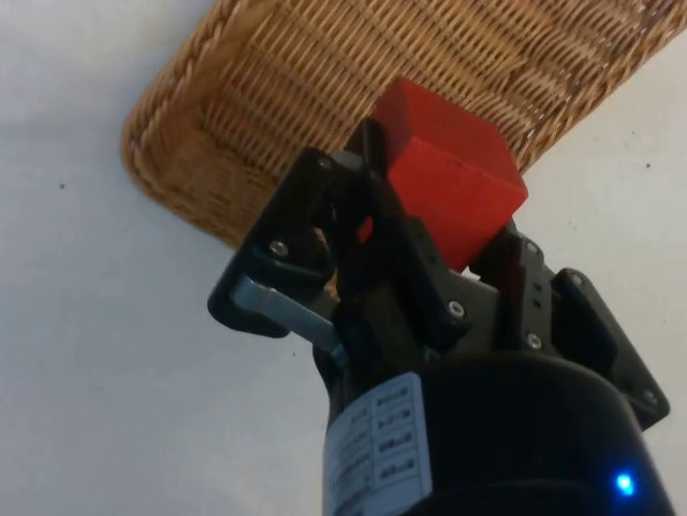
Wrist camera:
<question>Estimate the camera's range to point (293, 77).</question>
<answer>377 mm.</answer>
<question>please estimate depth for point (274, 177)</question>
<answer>410 mm.</answer>
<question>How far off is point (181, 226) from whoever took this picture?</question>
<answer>441 mm.</answer>
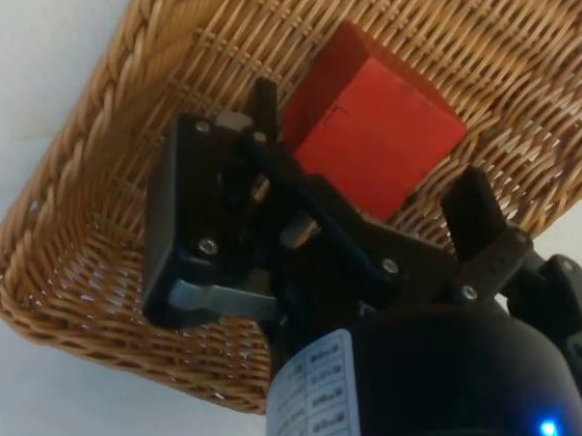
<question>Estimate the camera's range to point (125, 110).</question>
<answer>243 mm.</answer>
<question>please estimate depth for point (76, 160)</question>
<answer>233 mm.</answer>
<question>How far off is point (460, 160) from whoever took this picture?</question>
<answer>294 mm.</answer>
